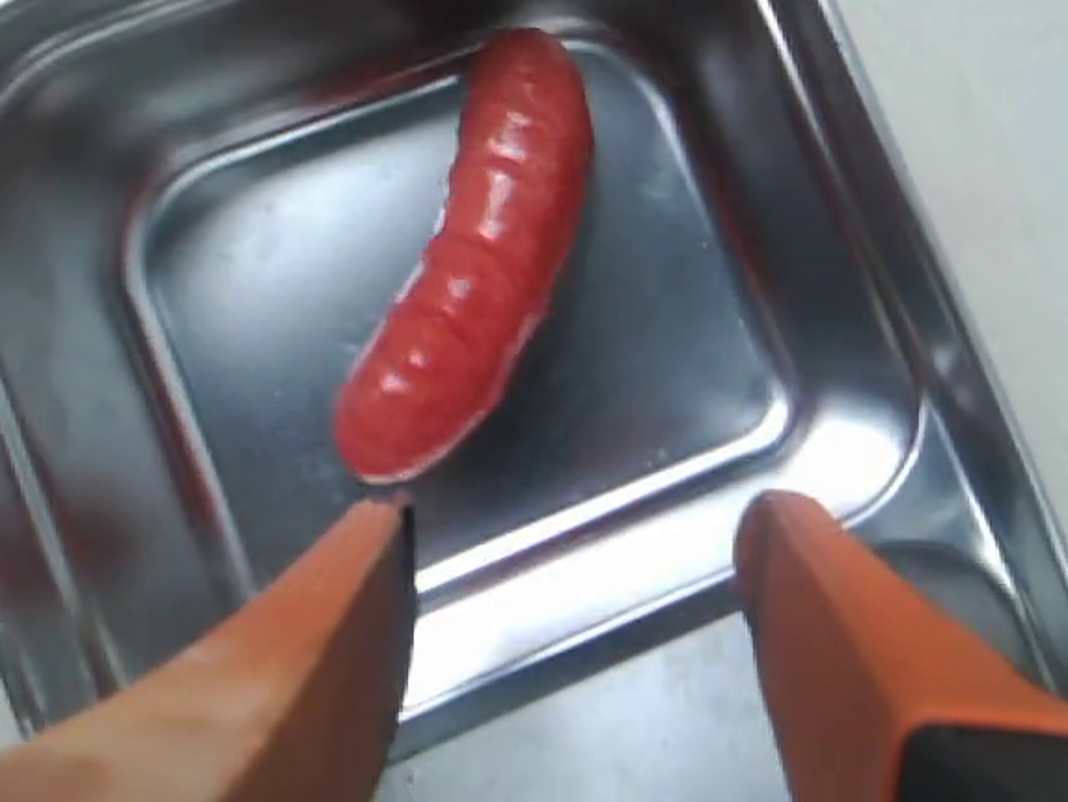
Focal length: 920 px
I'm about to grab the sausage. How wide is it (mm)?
26
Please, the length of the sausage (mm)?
91
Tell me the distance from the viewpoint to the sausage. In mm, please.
167
